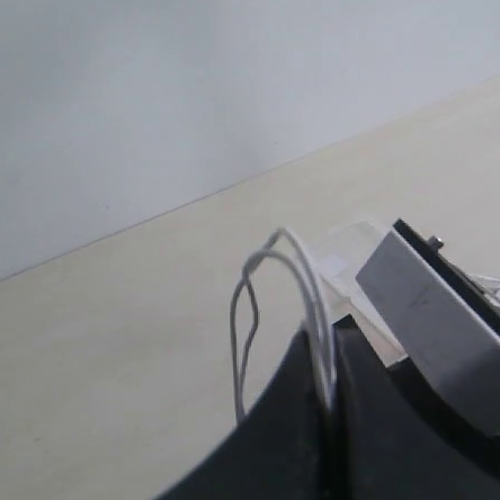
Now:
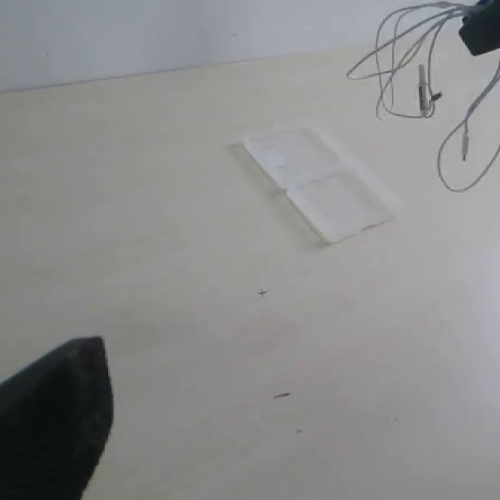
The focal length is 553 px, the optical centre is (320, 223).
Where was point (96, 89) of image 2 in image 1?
[158, 224]
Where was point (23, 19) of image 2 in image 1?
[83, 182]
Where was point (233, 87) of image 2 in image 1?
[284, 193]
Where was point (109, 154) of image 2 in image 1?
[177, 292]
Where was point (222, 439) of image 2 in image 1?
out of view
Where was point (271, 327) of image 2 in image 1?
hidden
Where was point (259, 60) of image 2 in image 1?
[306, 158]
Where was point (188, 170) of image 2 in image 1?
[252, 294]
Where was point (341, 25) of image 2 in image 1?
[381, 105]
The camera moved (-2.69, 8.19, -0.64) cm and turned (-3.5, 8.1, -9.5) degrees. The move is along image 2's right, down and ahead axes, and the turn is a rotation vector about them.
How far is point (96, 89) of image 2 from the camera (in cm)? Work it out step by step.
In image 1: (158, 224)
Lens distortion: small
With the camera's turn undone = (158, 224) rotated by (3.5, -8.1, 9.5) degrees = (74, 154)
Parallax in y = 154 - 89 = 65 px
Pixels from centre = 154 - 223 = -69 px
Depth = (focal length * move down - pixels from centre * move ahead) / parallax = (553 * 8.19 - (-69) * (-0.64)) / 65 = (4529.07 - 44.16) / 65 = 4484.91 / 65 = 69.0 cm
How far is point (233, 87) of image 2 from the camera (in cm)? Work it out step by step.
In image 1: (284, 193)
Lens distortion: small
With the camera's turn undone = (284, 193) rotated by (3.5, -8.1, 9.5) degrees = (213, 146)
Parallax in y = 146 - 87 = 59 px
Pixels from centre = 146 - 223 = -77 px
Depth = (focal length * move down - pixels from centre * move ahead) / parallax = (553 * 8.19 - (-77) * (-0.64)) / 59 = (4529.07 - 49.28) / 59 = 4479.79 / 59 = 75.9 cm
